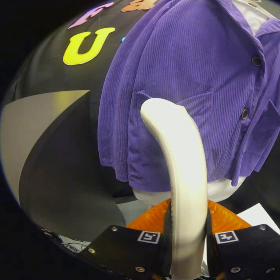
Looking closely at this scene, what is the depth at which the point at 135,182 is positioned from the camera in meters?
0.258

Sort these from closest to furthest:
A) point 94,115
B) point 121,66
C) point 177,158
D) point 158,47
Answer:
1. point 177,158
2. point 158,47
3. point 121,66
4. point 94,115

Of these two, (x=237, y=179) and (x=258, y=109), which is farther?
(x=237, y=179)

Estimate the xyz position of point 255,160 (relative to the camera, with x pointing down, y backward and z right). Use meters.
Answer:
(0.058, -0.226, 0.277)

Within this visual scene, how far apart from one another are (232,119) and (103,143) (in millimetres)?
264

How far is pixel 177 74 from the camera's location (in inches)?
6.60

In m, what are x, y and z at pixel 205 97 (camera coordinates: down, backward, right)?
(-0.082, -0.182, 0.100)

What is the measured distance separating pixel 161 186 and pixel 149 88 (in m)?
0.208

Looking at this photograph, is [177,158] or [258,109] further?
[258,109]

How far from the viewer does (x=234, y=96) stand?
0.170 metres

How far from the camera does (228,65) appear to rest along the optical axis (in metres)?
0.146

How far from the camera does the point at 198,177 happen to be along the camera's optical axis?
97mm

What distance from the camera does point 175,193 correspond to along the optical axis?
10.0cm

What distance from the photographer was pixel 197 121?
20.0 cm

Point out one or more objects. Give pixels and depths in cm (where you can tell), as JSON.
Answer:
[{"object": "grey panel", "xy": [28, 126]}, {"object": "jacket", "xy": [200, 87], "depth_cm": 17.6}, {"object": "white sheet", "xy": [259, 217]}, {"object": "garment steamer", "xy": [184, 163], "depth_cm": 10.2}, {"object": "pale torso form", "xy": [222, 191]}]

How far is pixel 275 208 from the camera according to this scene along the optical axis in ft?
1.142

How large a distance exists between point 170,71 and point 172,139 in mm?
129

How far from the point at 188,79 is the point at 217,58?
0.223ft
